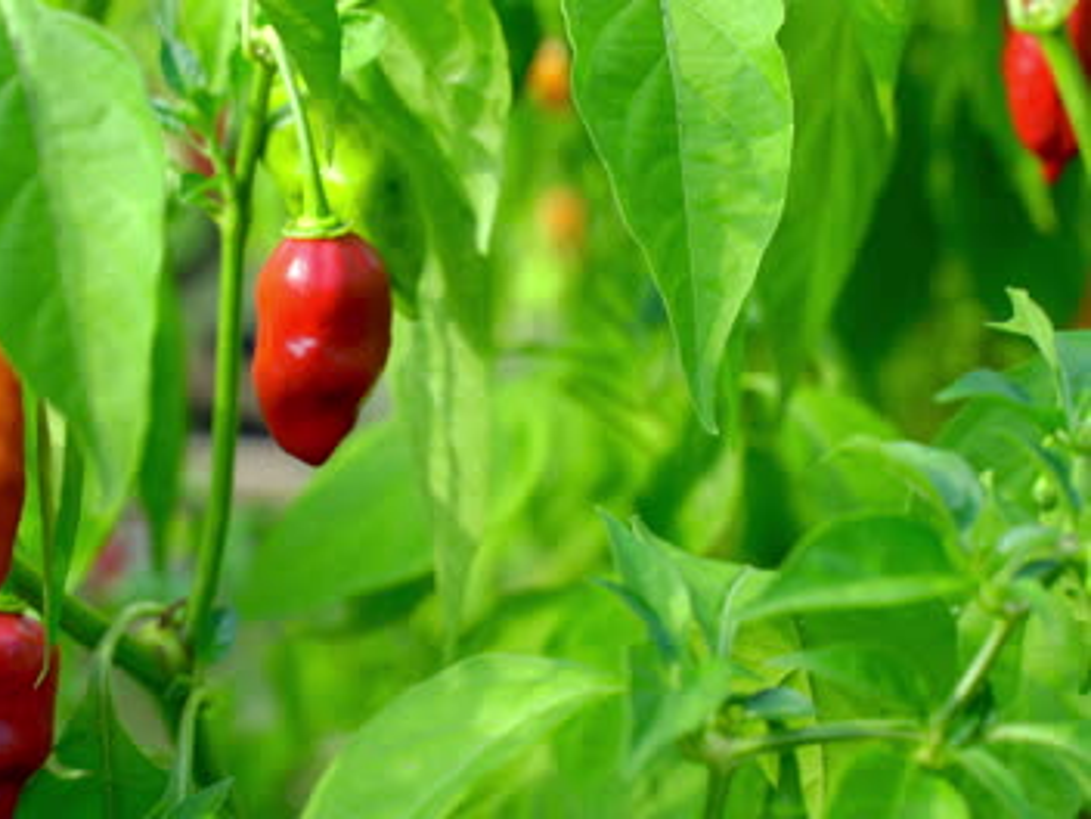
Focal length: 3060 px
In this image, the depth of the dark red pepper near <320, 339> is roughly 61.9 centimeters.
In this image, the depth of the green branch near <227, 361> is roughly 63.5 centimeters.
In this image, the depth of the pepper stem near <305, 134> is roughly 61.3 centimeters.
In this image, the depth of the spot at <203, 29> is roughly 67.1 centimeters.
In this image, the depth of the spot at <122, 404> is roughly 47.2 centimeters.
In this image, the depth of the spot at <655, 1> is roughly 54.7 centimeters.
